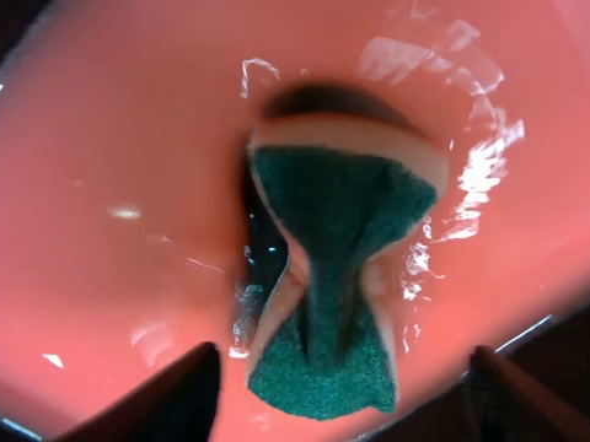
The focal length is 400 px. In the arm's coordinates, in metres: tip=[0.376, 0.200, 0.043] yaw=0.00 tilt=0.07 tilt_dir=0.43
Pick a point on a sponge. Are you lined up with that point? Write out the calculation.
Sponge: at (347, 198)
Spot straight below the gripper: (337, 324)
Offset right in the image ~ 0.002 m
Offset up in the image ~ 0.037 m
Image right, in the arm's axes = (cos(yaw), sin(yaw)) = (cos(0.00), sin(0.00)) = (1.000, 0.000)
Image up, in the arm's axes = (-sin(yaw), cos(yaw)) = (0.000, 1.000)
Move = offset right * image right + offset up * image up = 0.002 * (1.000, 0.000) + 0.037 * (0.000, 1.000) = (0.002, 0.037) m
Target = tip + move = (0.376, 0.200) + (0.002, 0.037) = (0.378, 0.237) m
Length of the move = sqrt(0.002**2 + 0.037**2) = 0.037 m
Lined up (within 0.02 m)? 0.037 >= 0.02, so no
